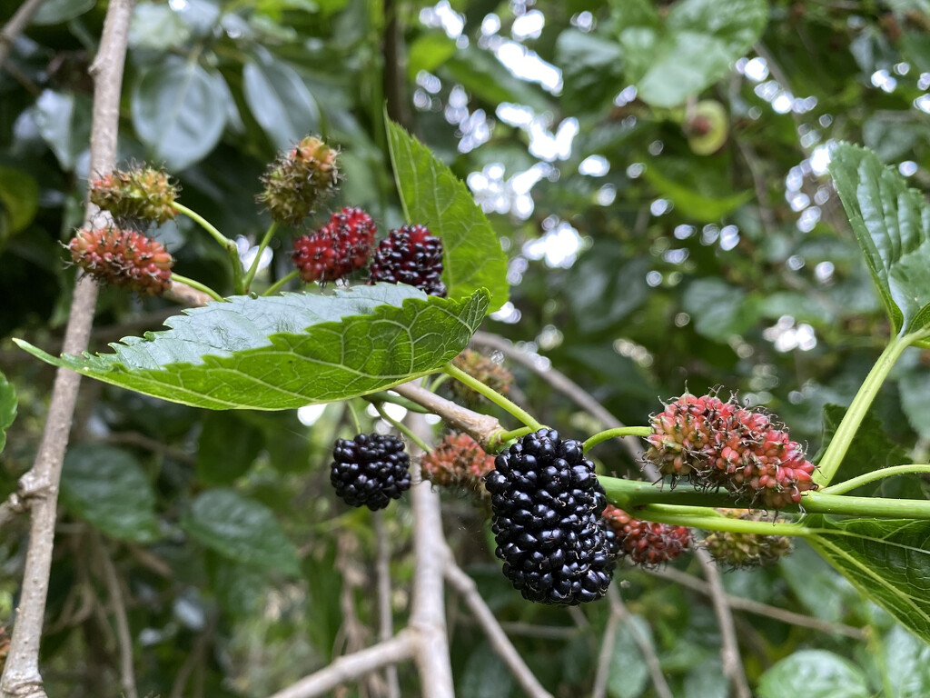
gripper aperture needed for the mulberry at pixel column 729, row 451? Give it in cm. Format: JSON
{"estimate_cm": 1.2}
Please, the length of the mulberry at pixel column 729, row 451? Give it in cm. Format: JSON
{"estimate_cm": 2.5}
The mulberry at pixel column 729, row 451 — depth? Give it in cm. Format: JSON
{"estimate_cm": 15.0}
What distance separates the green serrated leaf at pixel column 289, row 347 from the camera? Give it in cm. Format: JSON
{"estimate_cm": 14.1}
